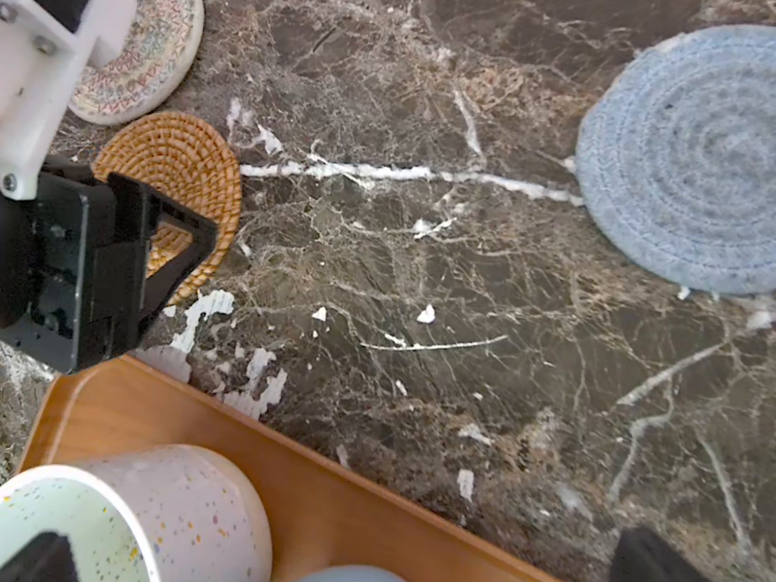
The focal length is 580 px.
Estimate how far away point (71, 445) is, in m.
0.311
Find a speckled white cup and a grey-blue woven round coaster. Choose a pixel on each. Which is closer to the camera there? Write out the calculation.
Speckled white cup: at (163, 520), depth ≈ 19.4 cm
Grey-blue woven round coaster: at (736, 139), depth ≈ 23.3 cm
Compare the depths: 19.4 < 23.3
Closer: speckled white cup
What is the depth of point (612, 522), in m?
0.225
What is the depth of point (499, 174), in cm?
26.8
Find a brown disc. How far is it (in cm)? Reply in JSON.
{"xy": [168, 151], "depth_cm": 33.1}
